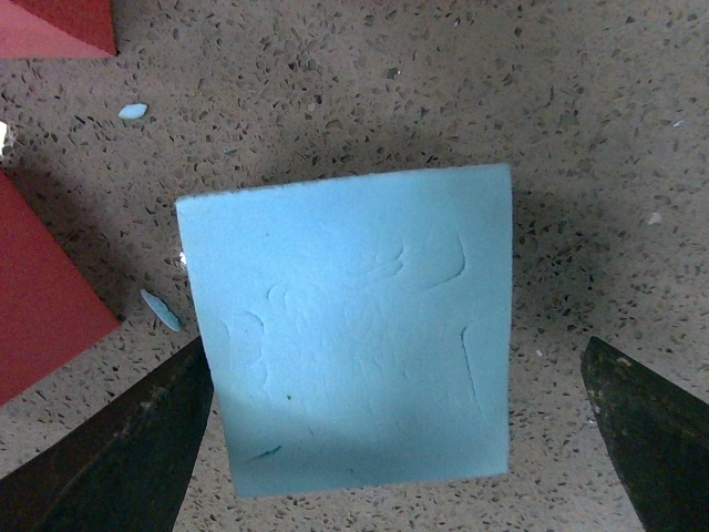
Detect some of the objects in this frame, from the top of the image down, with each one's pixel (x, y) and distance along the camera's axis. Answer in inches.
1. blue foam scrap: [160, 308], 5.2 in
2. red block: [50, 315], 4.3 in
3. light blue foam block: [355, 331], 3.0 in

